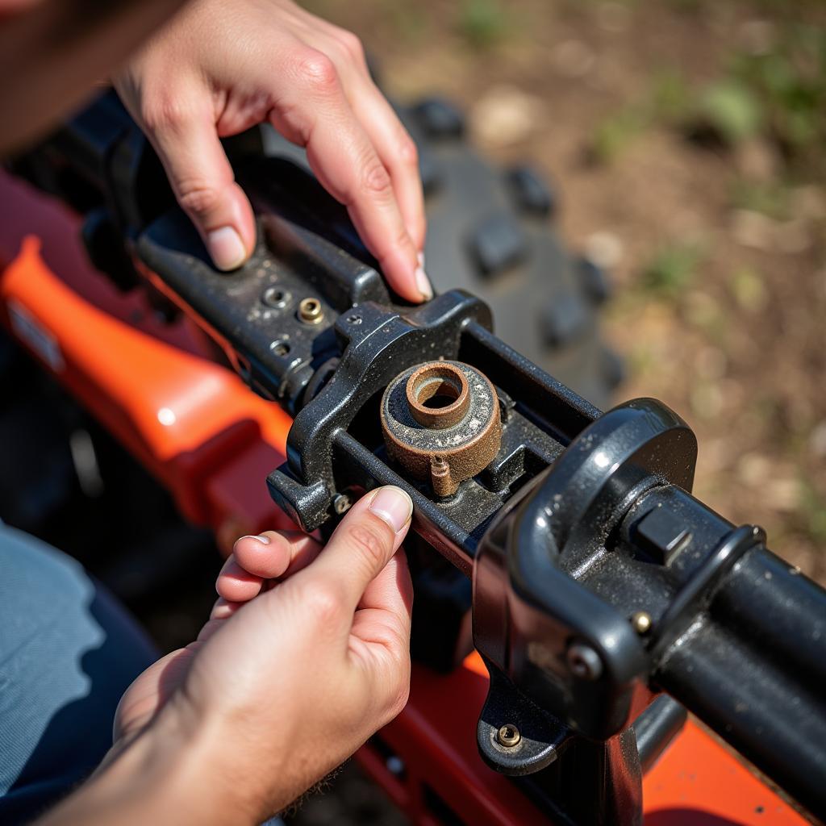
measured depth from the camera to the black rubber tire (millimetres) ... 562
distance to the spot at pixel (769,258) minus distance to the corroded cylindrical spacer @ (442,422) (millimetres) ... 432
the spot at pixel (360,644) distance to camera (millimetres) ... 398
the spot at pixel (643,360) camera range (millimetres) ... 778
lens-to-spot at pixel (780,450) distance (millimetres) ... 729
